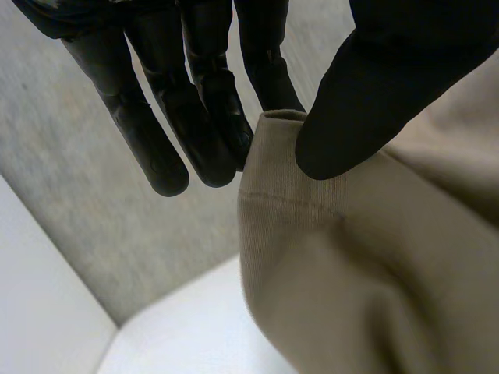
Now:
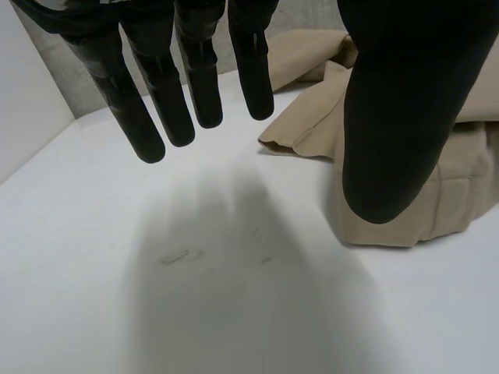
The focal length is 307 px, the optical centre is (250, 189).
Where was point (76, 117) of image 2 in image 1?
[119, 326]
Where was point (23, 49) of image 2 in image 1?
[61, 281]
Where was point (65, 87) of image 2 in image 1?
[105, 298]
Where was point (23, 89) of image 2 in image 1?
[60, 331]
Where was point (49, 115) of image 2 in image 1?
[89, 345]
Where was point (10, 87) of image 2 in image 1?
[46, 340]
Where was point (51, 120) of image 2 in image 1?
[92, 350]
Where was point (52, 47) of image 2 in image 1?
[89, 264]
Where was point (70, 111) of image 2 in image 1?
[112, 322]
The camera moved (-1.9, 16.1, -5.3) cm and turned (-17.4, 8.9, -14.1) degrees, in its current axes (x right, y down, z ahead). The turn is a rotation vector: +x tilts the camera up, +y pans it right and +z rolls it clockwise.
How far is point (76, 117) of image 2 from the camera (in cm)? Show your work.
In image 1: (119, 326)
Lens distortion: small
With the camera's turn undone = (119, 326) rotated by (17.4, -8.9, 14.1) degrees = (51, 191)
Shift in y = 191 - 117 = 74 px
Pixels from centre = 191 - 189 = 2 px
Depth = (focal length * move down - pixels from centre * move ahead) / shift = (307 * 16.1 - 2 * (-5.3)) / 74 = (4942.7 - (-10.6)) / 74 = 4953.3 / 74 = 66.9 cm
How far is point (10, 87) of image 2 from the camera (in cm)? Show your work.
In image 1: (46, 340)
Lens distortion: small
With the camera's turn undone = (46, 340) rotated by (17.4, -8.9, 14.1) degrees = (-33, 188)
Shift in y = 188 - 87 = 101 px
Pixels from centre = 188 - 189 = -1 px
Depth = (focal length * move down - pixels from centre * move ahead) / shift = (307 * 16.1 - (-1) * (-5.3)) / 101 = (4942.7 - 5.3) / 101 = 4937.4 / 101 = 48.9 cm
